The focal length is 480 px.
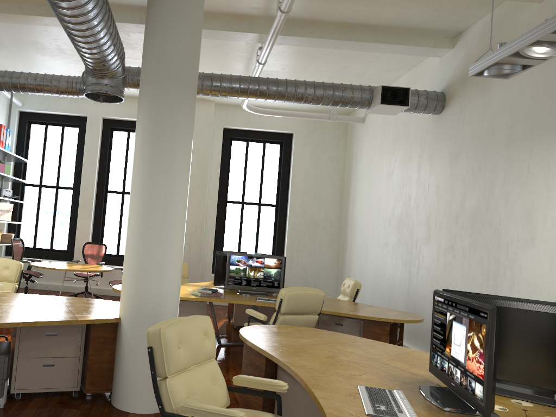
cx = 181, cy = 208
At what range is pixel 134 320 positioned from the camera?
13.2 feet

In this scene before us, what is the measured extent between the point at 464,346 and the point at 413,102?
4999 mm

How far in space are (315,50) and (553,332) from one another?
219 inches

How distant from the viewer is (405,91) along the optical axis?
6430mm

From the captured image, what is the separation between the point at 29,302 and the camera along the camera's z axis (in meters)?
4.48

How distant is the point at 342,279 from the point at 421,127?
401cm

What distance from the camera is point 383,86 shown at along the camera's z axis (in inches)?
251

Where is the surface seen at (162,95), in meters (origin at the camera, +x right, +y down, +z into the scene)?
(-0.17, -0.96, 4.09)

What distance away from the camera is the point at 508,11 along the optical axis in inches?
213

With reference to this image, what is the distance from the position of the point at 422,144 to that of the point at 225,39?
3306 millimetres

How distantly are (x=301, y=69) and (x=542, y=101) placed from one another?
13.0 ft

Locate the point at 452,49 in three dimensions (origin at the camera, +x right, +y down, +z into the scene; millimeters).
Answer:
(3667, -2155, 6535)

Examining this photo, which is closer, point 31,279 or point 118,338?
point 118,338

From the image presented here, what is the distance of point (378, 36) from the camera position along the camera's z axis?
653 cm

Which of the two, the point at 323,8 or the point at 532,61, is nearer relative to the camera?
the point at 532,61

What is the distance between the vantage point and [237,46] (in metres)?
7.44

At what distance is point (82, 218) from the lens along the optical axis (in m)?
10.7

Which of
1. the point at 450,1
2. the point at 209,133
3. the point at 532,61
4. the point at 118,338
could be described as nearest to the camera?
the point at 532,61

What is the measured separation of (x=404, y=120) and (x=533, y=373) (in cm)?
588

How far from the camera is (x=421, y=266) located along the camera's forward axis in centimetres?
688

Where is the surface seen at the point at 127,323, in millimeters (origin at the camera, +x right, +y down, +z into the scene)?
(-452, 967, 4037)

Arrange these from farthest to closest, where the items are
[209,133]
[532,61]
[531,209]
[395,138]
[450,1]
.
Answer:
[209,133]
[395,138]
[450,1]
[531,209]
[532,61]
